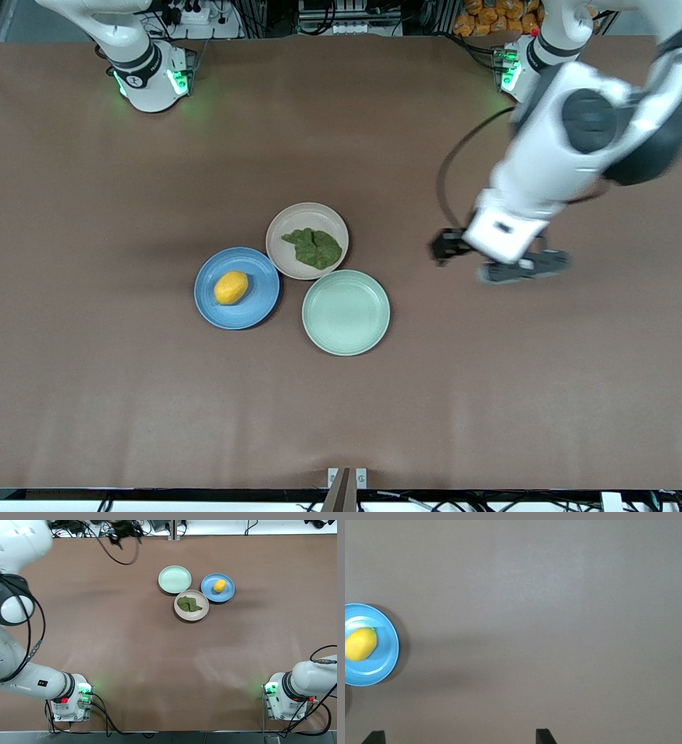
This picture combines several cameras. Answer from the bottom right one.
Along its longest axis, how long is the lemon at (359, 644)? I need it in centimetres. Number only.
8.7
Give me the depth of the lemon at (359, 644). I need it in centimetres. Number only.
55.7
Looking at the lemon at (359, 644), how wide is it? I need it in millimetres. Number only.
58
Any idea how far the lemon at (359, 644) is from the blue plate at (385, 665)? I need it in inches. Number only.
3.4
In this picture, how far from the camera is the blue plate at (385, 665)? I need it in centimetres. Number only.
61.3
